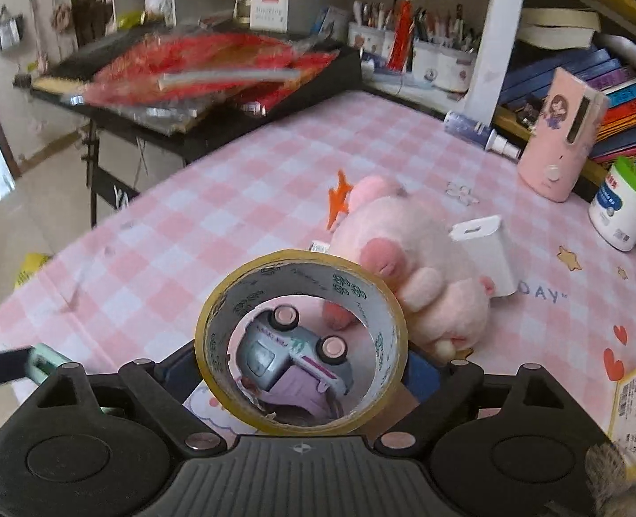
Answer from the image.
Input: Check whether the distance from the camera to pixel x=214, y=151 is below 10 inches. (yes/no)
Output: No.
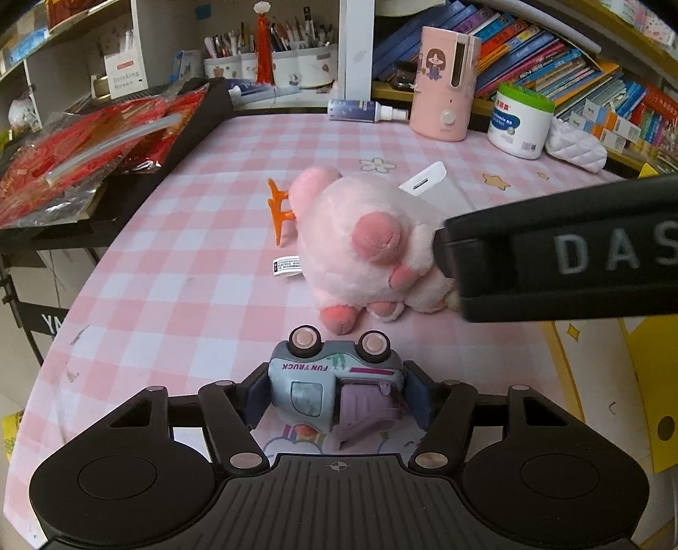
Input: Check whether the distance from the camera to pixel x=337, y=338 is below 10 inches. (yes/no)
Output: Yes.
